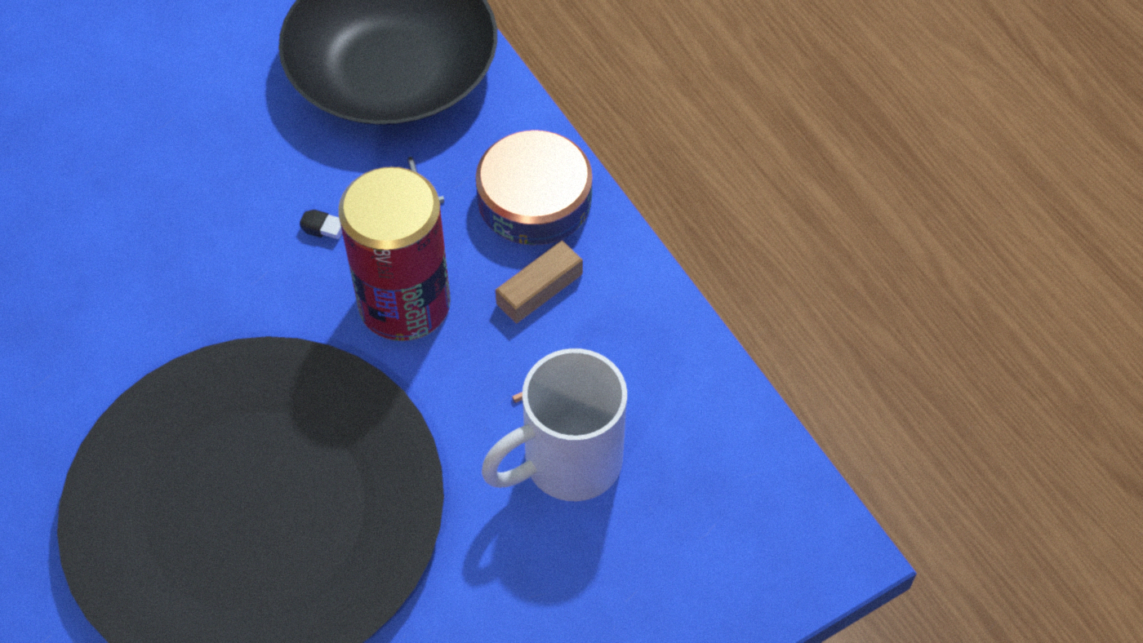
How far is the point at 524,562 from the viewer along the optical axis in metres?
1.039

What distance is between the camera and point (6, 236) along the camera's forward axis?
1.174m

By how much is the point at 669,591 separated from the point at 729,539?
0.054 meters

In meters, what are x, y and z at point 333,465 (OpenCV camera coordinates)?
(-0.159, 0.096, 1.071)

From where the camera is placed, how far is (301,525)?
1048 mm

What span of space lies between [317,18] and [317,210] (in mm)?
182

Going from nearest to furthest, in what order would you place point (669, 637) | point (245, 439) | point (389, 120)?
1. point (669, 637)
2. point (245, 439)
3. point (389, 120)

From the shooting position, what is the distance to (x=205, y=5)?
1294mm

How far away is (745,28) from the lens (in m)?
2.193

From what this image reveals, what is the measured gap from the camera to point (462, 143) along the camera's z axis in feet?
4.003

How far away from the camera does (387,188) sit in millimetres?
1046

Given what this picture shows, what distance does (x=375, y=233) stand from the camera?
1027 mm

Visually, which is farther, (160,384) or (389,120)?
(389,120)

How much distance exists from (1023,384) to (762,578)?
0.963 m

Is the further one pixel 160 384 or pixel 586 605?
pixel 160 384

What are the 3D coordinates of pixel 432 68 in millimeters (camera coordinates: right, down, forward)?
(-109, -198, 1254)

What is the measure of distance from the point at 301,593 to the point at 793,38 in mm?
1373

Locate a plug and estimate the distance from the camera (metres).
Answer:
[320, 223], 1.164 metres

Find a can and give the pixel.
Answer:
(534, 187)
